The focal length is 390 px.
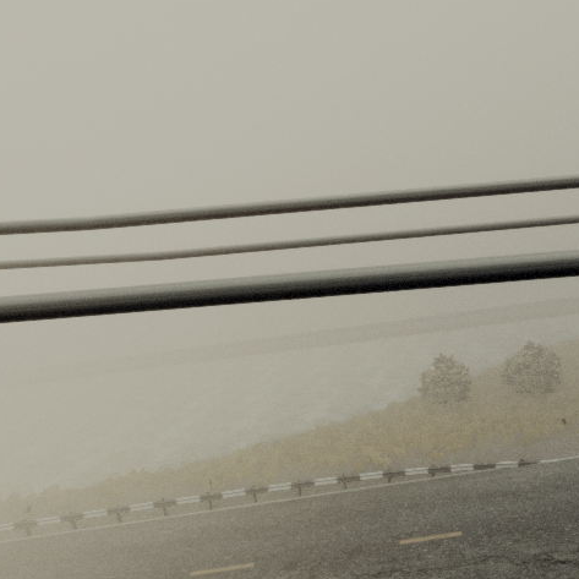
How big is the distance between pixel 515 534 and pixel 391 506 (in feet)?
14.9

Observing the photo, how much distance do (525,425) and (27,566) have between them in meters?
23.4

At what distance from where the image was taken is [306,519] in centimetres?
1488

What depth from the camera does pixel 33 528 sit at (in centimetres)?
1803

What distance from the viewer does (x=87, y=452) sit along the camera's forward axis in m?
26.9

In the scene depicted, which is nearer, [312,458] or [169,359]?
[312,458]

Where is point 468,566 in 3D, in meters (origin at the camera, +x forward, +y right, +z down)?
(11.26, 5.69, 8.81)

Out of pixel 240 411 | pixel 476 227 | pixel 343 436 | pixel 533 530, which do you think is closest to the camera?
pixel 476 227

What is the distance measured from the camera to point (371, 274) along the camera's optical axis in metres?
1.14

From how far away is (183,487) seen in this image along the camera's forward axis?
63.2ft

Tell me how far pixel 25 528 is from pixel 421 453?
60.2ft

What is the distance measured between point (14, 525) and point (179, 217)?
21220 millimetres

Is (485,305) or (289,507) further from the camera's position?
(485,305)

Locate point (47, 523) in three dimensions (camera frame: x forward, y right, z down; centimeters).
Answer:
(1689, -1037, 1013)

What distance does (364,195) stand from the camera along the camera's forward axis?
2362 millimetres

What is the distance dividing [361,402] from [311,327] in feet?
103

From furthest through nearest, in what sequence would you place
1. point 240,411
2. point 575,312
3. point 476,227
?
1. point 575,312
2. point 240,411
3. point 476,227

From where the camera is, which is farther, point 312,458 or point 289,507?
point 312,458
